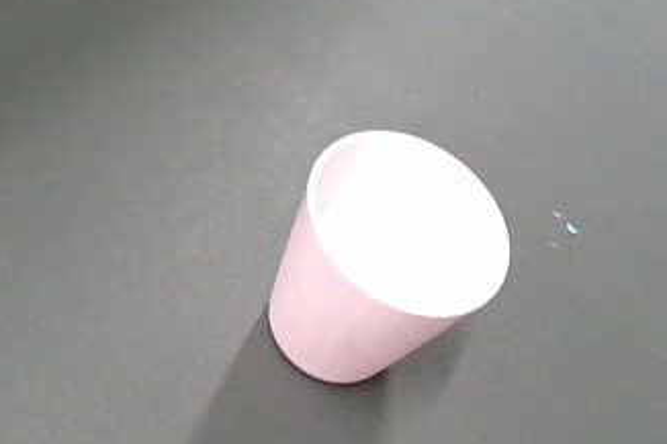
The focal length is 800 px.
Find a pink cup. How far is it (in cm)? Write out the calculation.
Position in the image: (397, 246)
Opposite edges: (357, 380), (433, 145)
Apparent span = sqrt((433 - 357)**2 + (380 - 145)**2) = 247 px
Physical span ~ 9.4 cm
Distance = focal length * physical span / apparent span = 800 * 9.4 / 247 = 30.4 cm
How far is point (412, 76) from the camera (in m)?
0.43
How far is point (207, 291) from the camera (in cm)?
32.1
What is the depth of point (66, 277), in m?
0.30
